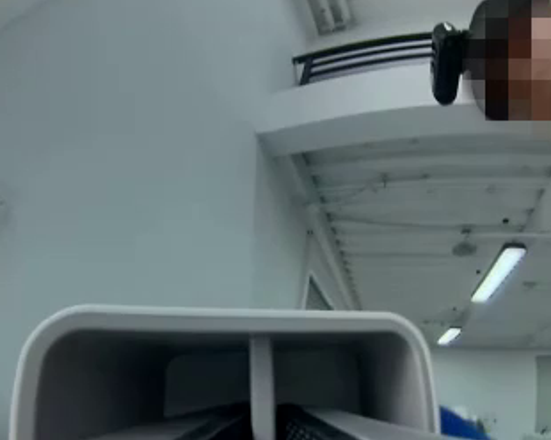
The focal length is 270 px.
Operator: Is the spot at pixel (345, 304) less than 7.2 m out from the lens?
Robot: Yes.
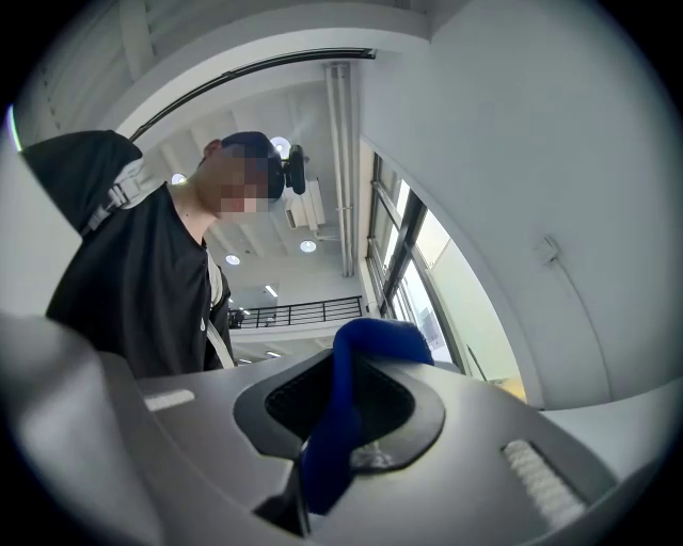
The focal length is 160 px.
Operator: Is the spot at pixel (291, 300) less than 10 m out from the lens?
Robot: Yes.
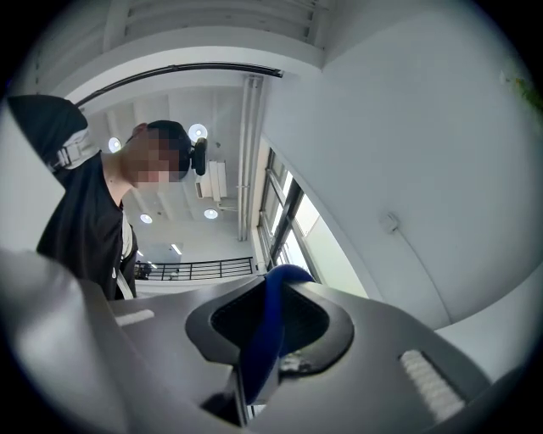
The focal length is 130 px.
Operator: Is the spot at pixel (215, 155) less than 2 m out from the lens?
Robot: No.
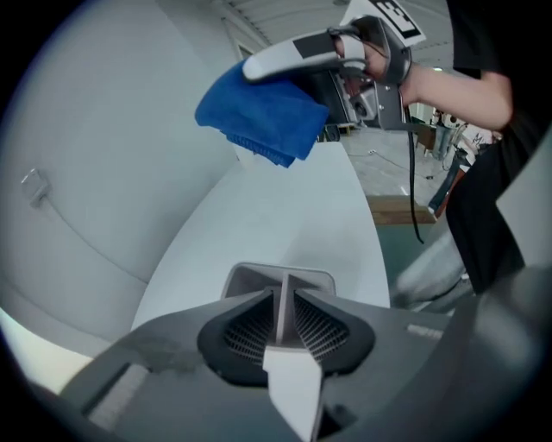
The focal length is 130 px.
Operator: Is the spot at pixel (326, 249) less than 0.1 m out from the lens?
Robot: No.
